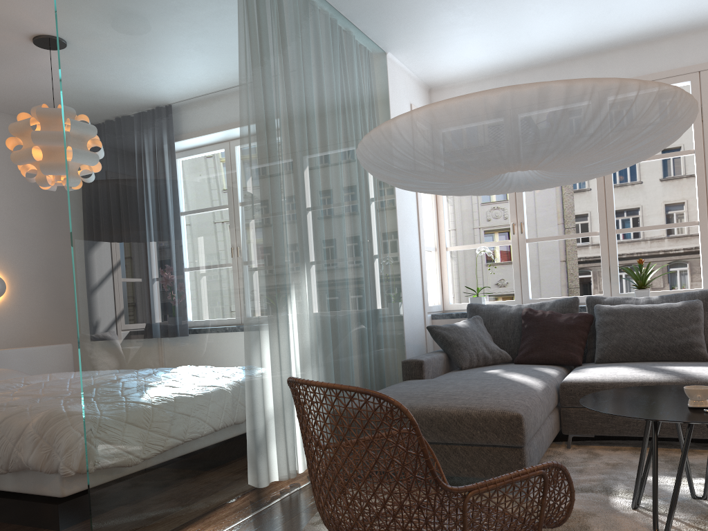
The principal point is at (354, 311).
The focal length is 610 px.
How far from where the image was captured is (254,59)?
118 inches

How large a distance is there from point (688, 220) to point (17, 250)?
56998 mm

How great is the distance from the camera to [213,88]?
2703 mm

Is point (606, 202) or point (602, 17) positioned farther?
point (606, 202)

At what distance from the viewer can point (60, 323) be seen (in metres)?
5.71

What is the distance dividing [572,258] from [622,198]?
6922mm

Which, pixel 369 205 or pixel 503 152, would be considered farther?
pixel 369 205

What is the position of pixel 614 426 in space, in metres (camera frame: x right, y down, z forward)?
(1.45, 0.64, 3.41)

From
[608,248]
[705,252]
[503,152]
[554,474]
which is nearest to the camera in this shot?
[554,474]

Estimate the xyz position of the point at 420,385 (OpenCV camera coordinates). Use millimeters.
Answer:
(380, 426, 3518)

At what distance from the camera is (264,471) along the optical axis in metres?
2.89

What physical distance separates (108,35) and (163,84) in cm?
28

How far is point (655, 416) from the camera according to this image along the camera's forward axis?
210 centimetres

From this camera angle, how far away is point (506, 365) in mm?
4222

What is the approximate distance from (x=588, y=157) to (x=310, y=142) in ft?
5.20

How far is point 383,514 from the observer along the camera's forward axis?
2089mm

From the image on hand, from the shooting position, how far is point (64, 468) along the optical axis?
2.65 meters

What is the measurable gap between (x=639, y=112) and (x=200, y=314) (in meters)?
1.85

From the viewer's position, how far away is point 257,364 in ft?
9.45

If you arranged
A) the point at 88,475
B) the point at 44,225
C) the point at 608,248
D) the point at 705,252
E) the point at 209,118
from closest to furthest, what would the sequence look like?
1. the point at 88,475
2. the point at 209,118
3. the point at 705,252
4. the point at 608,248
5. the point at 44,225

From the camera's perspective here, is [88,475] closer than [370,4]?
Yes

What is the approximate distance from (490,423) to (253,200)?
151 cm

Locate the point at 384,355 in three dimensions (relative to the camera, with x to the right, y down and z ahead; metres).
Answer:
(0.21, 0.30, 4.21)
